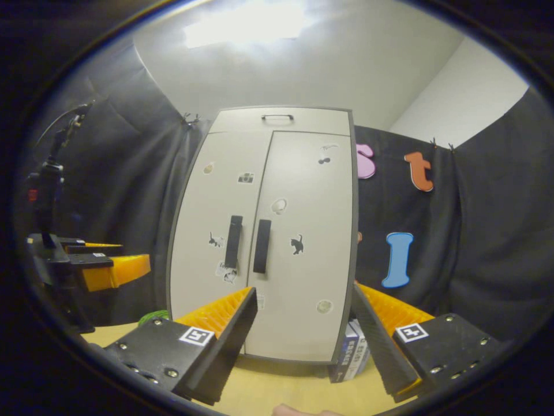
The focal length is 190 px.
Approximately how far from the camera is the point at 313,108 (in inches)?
24.48

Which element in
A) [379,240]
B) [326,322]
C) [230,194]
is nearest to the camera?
[326,322]

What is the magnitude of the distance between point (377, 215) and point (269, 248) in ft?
2.06

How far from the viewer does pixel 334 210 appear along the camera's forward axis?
0.46m

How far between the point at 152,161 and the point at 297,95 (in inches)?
66.92

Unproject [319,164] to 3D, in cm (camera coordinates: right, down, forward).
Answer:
(12.0, -14.2, 51.1)

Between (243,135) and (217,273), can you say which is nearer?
(217,273)

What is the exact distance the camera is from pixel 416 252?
72.3cm

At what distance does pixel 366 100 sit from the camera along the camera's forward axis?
1685 millimetres

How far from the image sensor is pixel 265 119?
24.38 inches

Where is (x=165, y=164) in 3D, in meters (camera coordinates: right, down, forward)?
(-0.604, -0.262, 0.836)

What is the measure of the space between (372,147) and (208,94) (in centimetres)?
179.9

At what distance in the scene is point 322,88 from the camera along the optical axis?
1.59 meters

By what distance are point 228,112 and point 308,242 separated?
2.125 feet

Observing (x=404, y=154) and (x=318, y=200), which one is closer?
(x=318, y=200)

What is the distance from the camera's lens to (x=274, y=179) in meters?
0.51

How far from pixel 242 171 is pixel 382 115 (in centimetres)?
236.7

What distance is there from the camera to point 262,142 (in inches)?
22.17

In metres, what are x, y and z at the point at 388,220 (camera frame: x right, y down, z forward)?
(0.545, 0.068, 0.787)

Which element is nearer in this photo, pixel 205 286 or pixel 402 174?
pixel 205 286

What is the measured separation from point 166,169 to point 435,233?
1498 mm

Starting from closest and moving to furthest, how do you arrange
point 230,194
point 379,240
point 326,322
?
point 326,322 < point 230,194 < point 379,240

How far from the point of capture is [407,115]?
1617 millimetres
